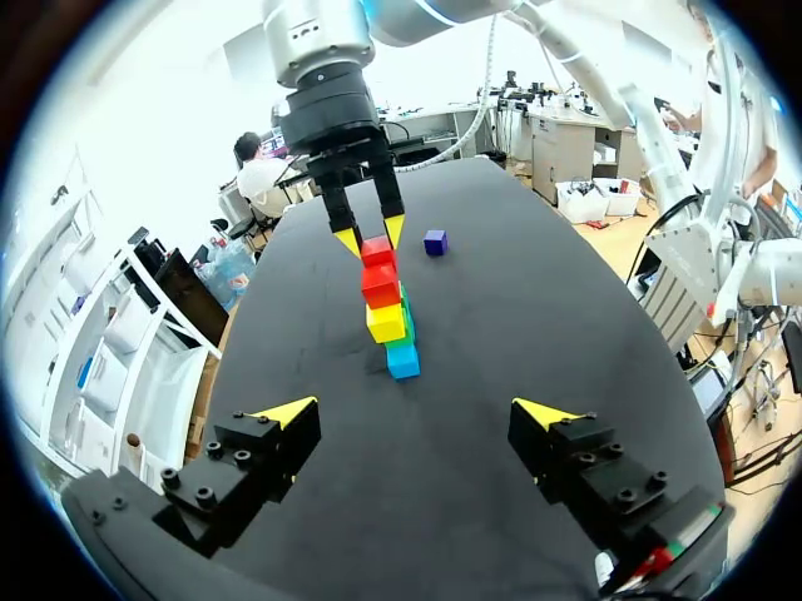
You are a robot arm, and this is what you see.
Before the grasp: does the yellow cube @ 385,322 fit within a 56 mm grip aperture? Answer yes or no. yes
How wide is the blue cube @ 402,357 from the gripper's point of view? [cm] 3 cm
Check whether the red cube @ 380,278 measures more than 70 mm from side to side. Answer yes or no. no
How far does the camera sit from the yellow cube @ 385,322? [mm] 244 mm
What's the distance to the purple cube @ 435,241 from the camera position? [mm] 416 mm
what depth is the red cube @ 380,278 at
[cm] 24 cm
